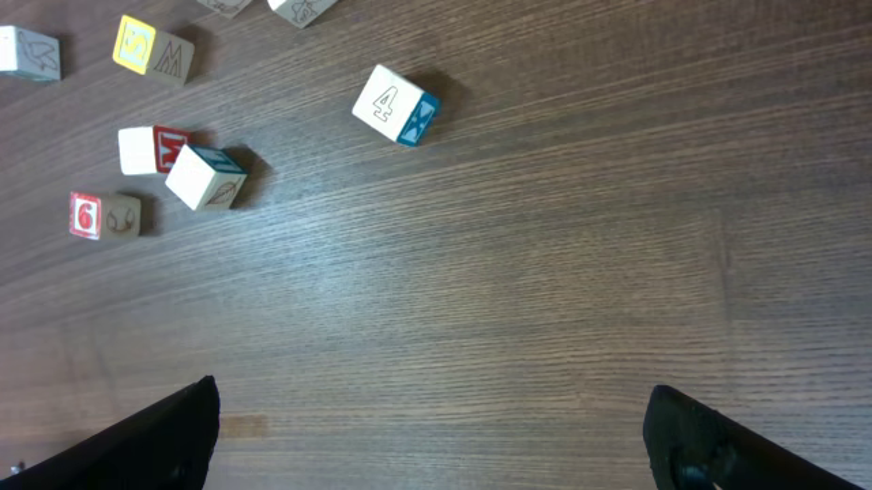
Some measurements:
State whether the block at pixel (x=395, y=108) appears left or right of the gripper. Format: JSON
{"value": "left"}

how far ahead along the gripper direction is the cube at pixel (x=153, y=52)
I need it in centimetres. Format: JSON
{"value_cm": 22.7}

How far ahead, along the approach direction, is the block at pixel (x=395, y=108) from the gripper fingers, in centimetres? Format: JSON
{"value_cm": 16.5}

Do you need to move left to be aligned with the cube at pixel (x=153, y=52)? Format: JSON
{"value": true}

